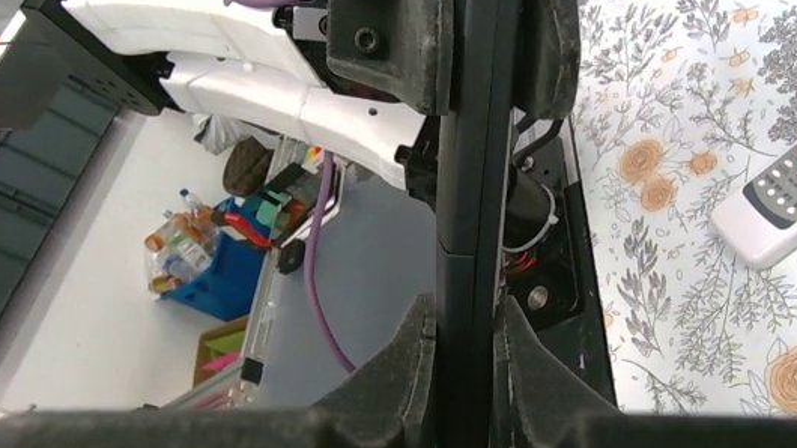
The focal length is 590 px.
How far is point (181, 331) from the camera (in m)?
2.266
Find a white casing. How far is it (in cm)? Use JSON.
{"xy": [257, 95], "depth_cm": 42.8}
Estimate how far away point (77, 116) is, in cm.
228.6
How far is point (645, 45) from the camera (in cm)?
53.6
